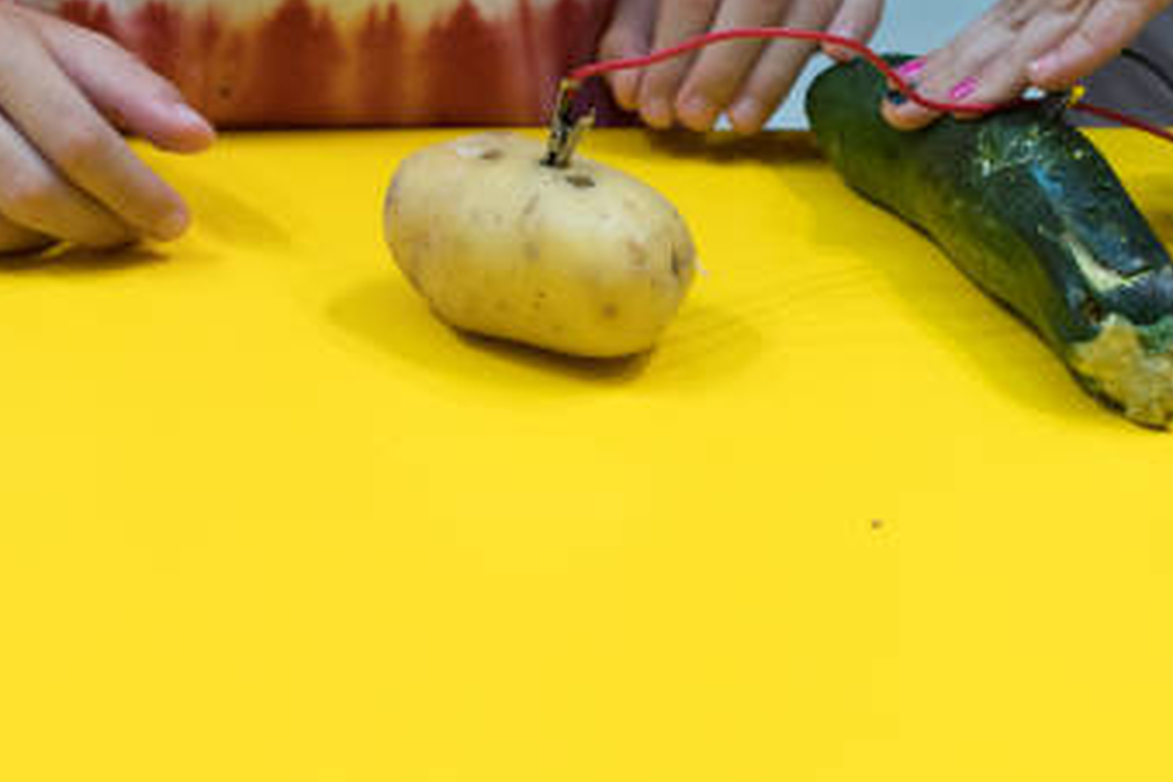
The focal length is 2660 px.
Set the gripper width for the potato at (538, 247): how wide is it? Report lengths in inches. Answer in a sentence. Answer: Width-wise, the potato at (538, 247) comes in at 2.2 inches.
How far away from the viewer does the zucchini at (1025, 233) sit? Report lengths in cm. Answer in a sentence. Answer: Relative to the camera, the zucchini at (1025, 233) sits at a depth of 78.4 centimeters.
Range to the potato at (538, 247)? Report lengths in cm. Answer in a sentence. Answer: The potato at (538, 247) is at a depth of 74.5 centimeters.
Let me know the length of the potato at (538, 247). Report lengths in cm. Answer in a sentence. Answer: A ruler laid along the potato at (538, 247) would read about 8.9 centimeters.
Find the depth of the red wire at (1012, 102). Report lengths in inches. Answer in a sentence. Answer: From where the picture was taken, the red wire at (1012, 102) is about 33.0 inches away.
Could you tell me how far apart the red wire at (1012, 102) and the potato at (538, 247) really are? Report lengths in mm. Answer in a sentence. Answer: Going straight from the red wire at (1012, 102) to the potato at (538, 247) covers 177 millimeters.
